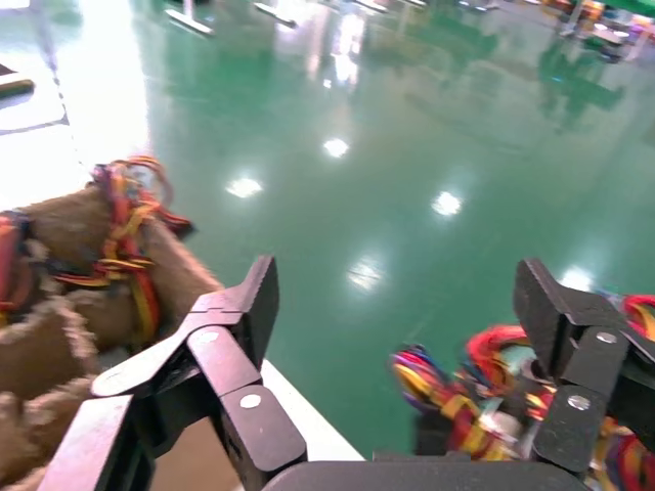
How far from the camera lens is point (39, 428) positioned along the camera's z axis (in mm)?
338

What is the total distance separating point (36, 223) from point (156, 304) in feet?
0.46

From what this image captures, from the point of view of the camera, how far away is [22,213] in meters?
0.44

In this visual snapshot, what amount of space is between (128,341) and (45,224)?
14.1 centimetres

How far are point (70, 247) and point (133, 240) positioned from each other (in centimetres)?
11.1

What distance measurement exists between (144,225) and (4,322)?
14.3 centimetres

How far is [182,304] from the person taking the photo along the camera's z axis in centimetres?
43.2

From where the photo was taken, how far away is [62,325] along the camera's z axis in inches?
16.03

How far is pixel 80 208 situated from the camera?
18.75 inches

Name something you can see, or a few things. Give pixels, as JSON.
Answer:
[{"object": "wires", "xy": [503, 394]}]

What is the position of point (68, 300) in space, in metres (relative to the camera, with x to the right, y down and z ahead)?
(-0.221, 0.047, 0.401)

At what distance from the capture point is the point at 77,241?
48.9cm

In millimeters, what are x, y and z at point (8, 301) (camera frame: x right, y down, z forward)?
(-283, 50, 421)

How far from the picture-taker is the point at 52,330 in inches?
15.93

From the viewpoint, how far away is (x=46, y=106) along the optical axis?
1.68 meters
